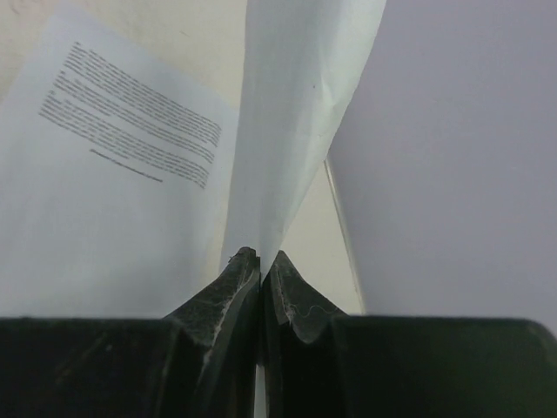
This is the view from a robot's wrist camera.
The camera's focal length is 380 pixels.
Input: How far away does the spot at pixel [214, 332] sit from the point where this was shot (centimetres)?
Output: Maybe 6.9 centimetres.
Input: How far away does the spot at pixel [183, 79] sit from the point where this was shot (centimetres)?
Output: Maybe 39.8 centimetres.
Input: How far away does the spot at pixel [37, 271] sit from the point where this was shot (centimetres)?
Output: Maybe 27.8 centimetres.
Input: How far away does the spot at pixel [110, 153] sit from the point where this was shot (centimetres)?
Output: Maybe 33.2 centimetres.
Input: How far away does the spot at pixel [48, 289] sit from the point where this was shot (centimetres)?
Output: Maybe 28.1 centimetres.
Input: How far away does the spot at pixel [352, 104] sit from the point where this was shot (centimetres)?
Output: Maybe 55.1 centimetres.
